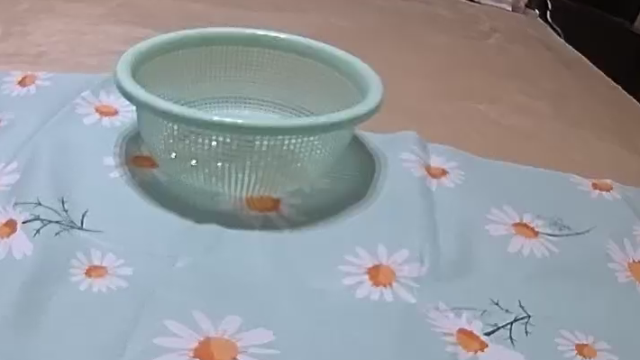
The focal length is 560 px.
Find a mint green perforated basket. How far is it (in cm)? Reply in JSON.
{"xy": [293, 101], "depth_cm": 50.9}
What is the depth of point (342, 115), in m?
0.368
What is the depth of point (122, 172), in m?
0.406
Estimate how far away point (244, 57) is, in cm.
49.8
